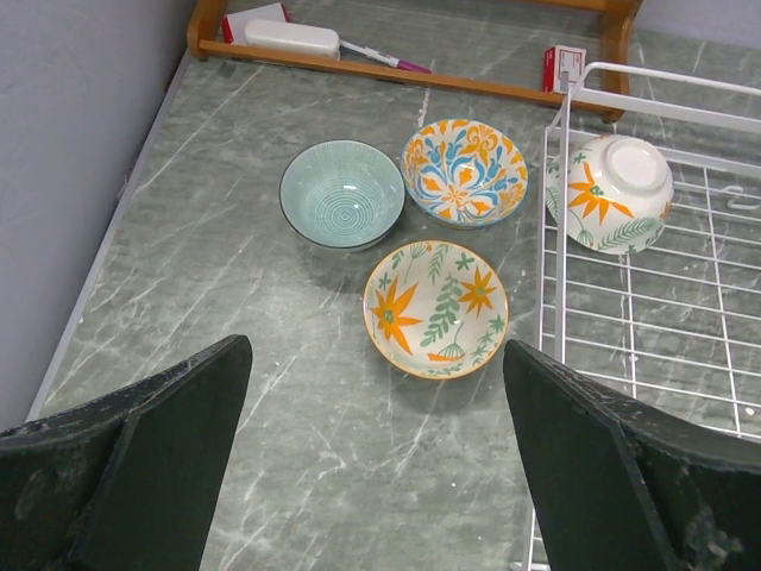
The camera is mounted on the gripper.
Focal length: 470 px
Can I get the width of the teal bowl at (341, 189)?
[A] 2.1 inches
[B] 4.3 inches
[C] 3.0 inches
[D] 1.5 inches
B
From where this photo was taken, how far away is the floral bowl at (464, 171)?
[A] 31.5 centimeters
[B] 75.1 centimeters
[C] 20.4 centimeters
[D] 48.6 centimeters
D
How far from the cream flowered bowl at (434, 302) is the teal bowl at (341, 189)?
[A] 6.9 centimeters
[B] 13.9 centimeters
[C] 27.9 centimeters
B
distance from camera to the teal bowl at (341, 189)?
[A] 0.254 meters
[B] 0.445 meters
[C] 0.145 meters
B
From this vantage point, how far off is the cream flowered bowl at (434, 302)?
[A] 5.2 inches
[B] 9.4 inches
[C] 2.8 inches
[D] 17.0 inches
D
